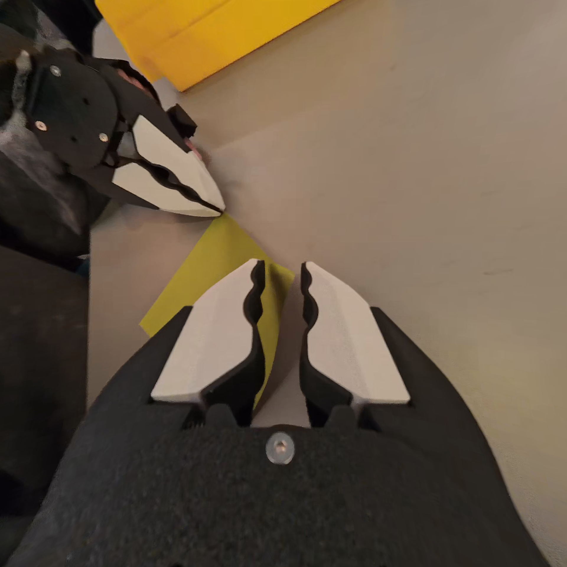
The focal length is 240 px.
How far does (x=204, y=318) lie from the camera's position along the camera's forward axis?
0.283ft

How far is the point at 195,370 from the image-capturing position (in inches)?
2.70

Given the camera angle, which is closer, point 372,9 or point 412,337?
point 412,337

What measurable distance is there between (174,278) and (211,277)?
1.83 inches

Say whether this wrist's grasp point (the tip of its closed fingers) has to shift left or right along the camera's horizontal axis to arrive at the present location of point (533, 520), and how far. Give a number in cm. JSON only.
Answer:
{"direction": "right", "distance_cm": 13.0}

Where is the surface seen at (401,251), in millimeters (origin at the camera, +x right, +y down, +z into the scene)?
(87, -24, 176)

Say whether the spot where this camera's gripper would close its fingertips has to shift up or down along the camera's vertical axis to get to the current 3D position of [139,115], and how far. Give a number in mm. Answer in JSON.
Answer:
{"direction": "up", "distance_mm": 120}

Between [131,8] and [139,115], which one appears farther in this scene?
[131,8]

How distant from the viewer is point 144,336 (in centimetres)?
24.5

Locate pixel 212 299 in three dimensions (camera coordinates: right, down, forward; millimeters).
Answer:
(-29, 6, 96)

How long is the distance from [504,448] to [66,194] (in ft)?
1.466

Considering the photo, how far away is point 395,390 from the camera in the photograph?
0.212 ft

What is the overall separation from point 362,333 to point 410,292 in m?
0.107

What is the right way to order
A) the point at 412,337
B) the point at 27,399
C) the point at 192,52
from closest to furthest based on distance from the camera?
the point at 412,337
the point at 27,399
the point at 192,52

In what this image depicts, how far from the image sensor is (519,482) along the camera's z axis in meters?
0.128

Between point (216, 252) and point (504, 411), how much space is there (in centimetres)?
24.2

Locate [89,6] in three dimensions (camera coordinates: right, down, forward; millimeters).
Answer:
(-519, -742, 637)

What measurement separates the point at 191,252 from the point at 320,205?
13.8cm

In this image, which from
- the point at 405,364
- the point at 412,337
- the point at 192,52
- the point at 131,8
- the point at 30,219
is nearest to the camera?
the point at 405,364

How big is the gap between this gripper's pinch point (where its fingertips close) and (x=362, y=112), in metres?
0.174

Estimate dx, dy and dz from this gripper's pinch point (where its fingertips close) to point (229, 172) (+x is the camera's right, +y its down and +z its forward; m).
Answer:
(-0.057, -0.107, 0.111)

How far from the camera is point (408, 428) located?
0.057 meters

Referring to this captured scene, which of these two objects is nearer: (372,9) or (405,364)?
(405,364)

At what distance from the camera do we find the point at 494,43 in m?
0.185

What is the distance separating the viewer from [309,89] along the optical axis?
0.240m

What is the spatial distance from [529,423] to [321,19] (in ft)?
1.286

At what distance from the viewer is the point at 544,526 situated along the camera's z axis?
4.78 inches
